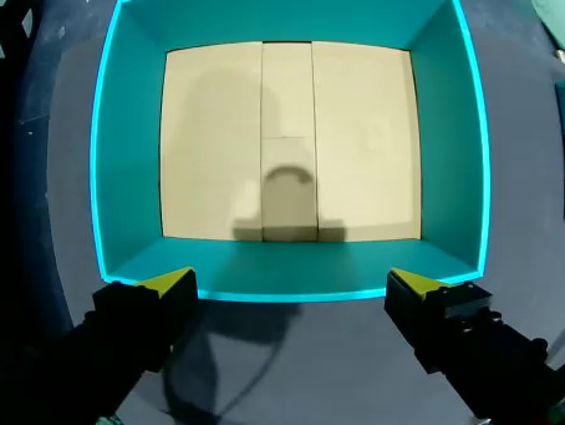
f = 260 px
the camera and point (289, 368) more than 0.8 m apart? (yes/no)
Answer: no
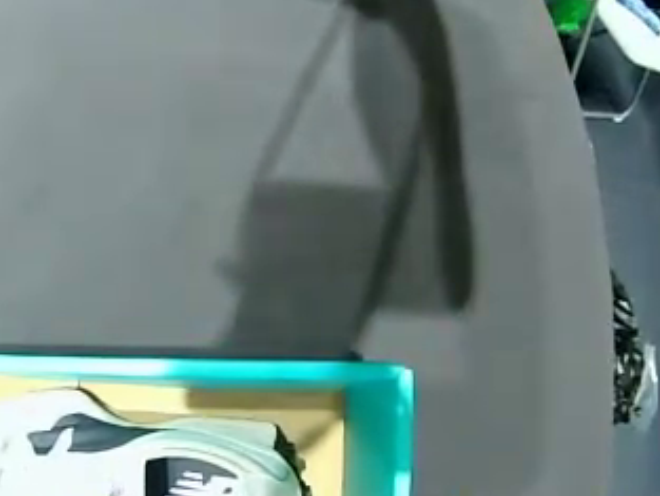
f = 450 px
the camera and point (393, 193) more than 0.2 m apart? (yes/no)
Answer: yes
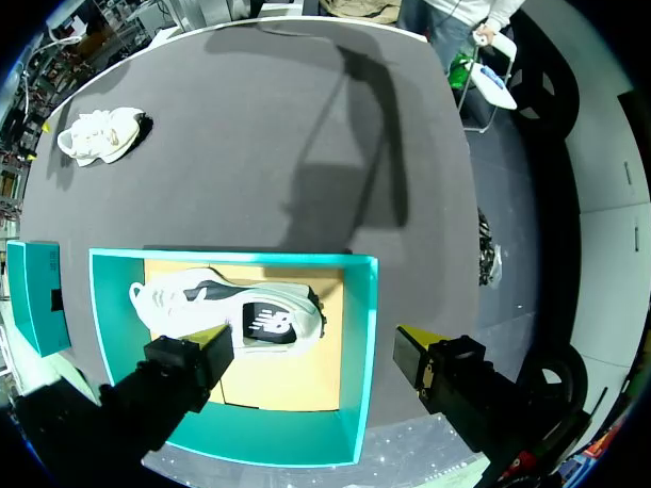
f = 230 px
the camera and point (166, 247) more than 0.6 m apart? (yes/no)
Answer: no
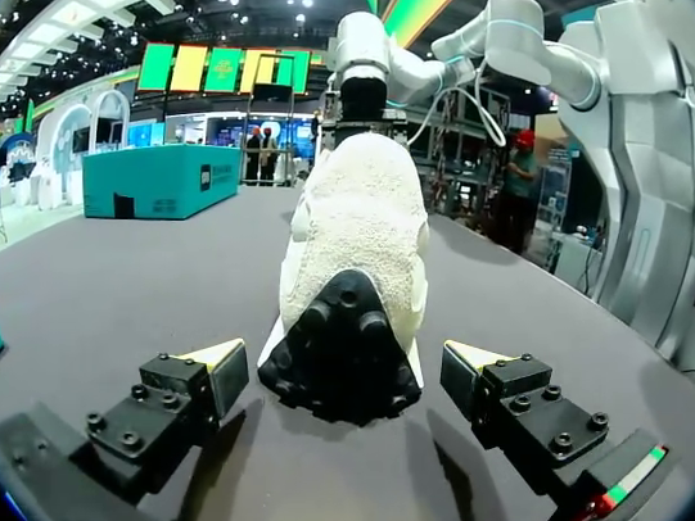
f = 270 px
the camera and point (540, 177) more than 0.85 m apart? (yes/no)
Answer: yes
